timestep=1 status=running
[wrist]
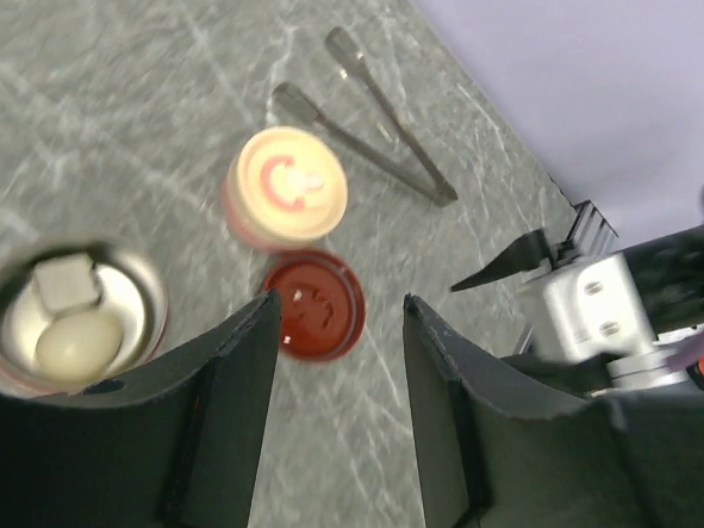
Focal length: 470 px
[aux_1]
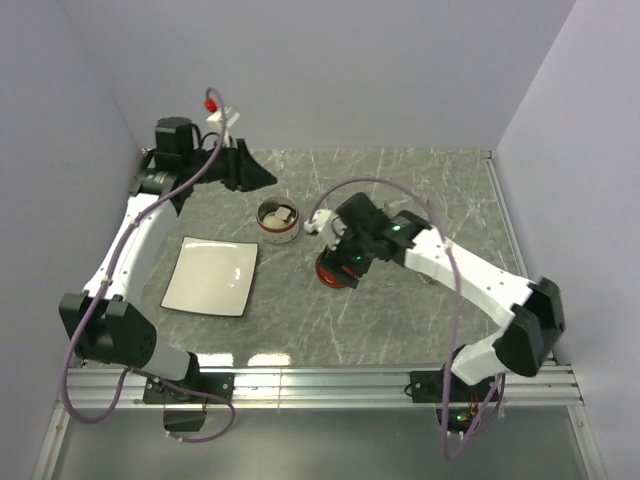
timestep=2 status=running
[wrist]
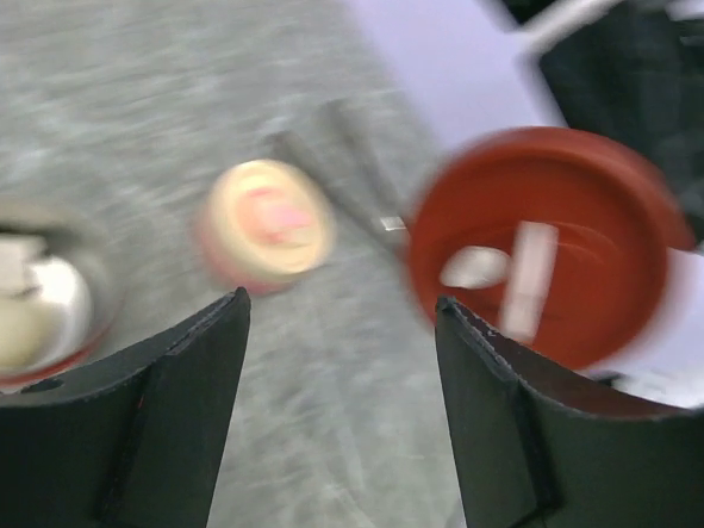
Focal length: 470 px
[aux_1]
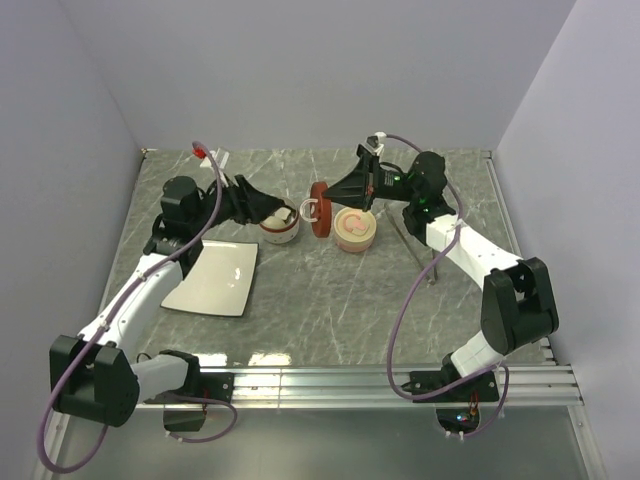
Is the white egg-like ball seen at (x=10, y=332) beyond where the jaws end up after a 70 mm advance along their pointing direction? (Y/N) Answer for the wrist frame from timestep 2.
N

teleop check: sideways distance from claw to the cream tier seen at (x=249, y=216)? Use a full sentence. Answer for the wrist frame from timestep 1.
The left/right gap between the gripper fingers and the cream tier seen at (x=249, y=216) measures 96 mm to the left.

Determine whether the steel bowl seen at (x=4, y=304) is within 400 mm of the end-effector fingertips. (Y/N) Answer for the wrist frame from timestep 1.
Y

